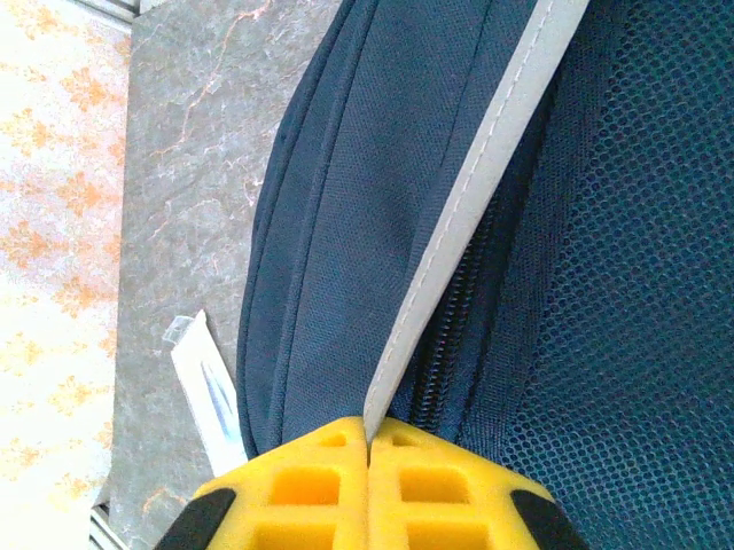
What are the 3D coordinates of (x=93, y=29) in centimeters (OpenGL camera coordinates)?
(-37.4, 32.6, -59.7)

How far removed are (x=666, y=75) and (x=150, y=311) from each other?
57.9cm

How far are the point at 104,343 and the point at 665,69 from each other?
74.2 cm

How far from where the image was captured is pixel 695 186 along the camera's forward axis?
0.087 metres

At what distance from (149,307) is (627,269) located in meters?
0.570

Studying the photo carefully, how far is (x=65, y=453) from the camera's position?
0.631 meters

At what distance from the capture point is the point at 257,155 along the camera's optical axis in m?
0.426

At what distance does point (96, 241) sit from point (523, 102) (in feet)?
2.295

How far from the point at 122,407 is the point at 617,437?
0.661 metres

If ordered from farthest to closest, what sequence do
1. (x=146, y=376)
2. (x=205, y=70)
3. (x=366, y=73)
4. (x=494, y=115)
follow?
(x=146, y=376) → (x=205, y=70) → (x=366, y=73) → (x=494, y=115)

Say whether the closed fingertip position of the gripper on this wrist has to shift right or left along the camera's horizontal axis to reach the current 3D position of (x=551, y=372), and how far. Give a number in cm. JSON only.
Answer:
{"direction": "right", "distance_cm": 3.8}

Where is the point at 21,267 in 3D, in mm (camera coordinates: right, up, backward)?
(-448, 5, -567)

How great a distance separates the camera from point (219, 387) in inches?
18.01

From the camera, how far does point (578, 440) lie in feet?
0.316

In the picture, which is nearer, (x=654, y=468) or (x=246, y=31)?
(x=654, y=468)

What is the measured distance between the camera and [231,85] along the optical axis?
1.480ft

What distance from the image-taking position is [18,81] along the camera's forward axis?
54.4cm

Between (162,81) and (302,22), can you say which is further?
(162,81)

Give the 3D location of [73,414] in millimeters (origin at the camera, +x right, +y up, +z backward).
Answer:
(-425, -204, -633)

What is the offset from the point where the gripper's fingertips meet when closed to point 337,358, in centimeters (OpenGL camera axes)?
(-0.9, 1.3, -2.2)

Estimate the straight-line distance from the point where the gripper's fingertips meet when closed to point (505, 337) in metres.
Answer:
0.036

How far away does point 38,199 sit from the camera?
0.573m

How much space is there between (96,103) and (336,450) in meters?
0.704

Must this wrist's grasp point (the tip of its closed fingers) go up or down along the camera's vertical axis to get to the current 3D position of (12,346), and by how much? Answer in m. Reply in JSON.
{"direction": "down", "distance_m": 0.061}

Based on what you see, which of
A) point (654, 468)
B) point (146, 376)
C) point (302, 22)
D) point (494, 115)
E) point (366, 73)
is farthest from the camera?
point (146, 376)

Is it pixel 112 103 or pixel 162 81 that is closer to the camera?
pixel 162 81

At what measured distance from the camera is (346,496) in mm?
62
